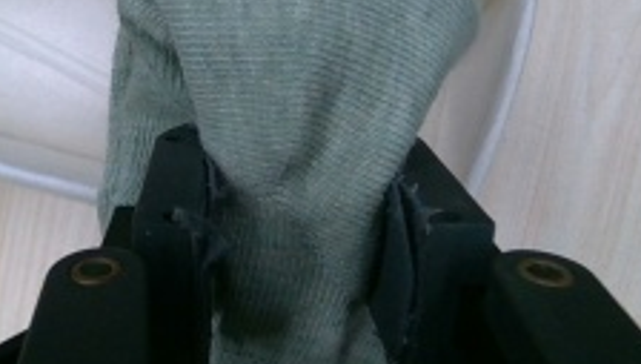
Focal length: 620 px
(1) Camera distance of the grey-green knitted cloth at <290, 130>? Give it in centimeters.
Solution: 9.2
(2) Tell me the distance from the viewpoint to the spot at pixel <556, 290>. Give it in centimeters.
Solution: 7.4
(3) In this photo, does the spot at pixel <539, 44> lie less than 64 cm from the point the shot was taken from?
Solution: Yes.
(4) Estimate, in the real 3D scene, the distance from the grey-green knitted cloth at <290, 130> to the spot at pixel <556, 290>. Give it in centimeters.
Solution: 4.0
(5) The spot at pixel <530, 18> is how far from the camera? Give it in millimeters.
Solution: 179
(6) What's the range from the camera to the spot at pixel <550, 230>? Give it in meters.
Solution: 0.283
